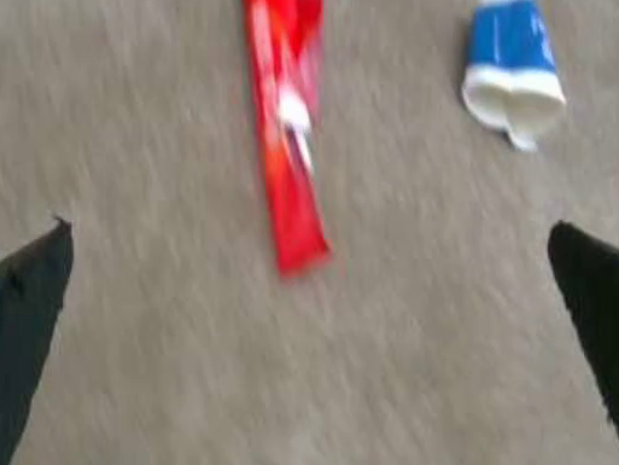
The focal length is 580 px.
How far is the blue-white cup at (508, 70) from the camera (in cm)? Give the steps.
Actual span ≈ 9.1 cm
Opposite edges: (461, 84), (554, 58)
Apparent span = √((554 - 461)² + (84 - 58)²) = 97 px
Depth = focal length · actual span / apparent span = 580 · 9.1 / 97 = 54.4 cm
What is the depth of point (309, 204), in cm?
42.3
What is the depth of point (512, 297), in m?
0.505
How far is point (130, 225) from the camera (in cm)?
36.2
